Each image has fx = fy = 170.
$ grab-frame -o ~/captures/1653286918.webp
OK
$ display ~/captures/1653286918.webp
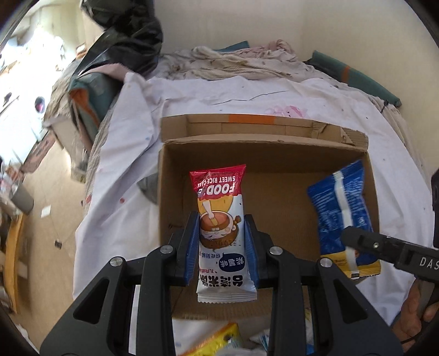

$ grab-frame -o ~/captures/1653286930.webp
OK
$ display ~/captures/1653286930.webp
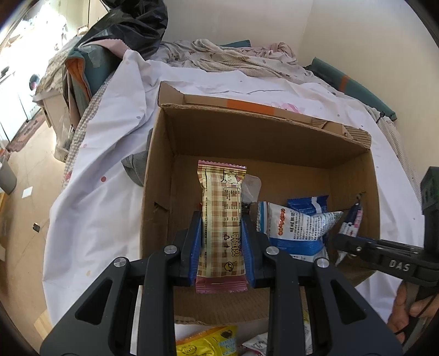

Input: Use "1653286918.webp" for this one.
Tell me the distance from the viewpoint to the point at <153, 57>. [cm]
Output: 55.9
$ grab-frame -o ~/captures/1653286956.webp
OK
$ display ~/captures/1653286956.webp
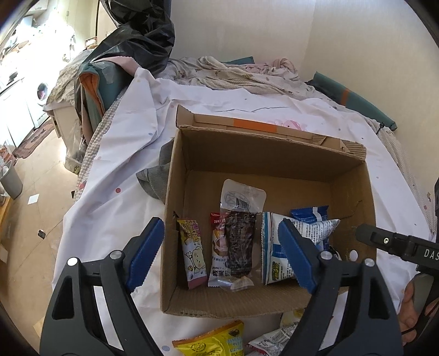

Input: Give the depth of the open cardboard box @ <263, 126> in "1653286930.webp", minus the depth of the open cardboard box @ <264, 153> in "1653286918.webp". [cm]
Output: -3.5
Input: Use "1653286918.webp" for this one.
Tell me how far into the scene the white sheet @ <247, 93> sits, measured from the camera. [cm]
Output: 60.9
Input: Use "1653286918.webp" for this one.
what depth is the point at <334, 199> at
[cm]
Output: 15.5
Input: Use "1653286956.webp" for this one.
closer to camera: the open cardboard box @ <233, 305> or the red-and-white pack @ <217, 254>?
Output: open cardboard box
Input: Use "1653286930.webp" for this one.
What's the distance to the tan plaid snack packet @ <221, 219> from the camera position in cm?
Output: 10.9
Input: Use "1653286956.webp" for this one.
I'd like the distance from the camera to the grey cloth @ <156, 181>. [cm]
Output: 25.9
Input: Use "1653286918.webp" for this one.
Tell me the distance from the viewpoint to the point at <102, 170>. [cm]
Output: 31.0
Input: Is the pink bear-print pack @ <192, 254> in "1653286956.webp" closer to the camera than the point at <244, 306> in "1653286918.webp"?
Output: No
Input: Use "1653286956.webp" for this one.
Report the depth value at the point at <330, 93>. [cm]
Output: 106.4
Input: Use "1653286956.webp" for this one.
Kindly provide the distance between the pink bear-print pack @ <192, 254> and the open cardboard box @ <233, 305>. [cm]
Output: 8.3
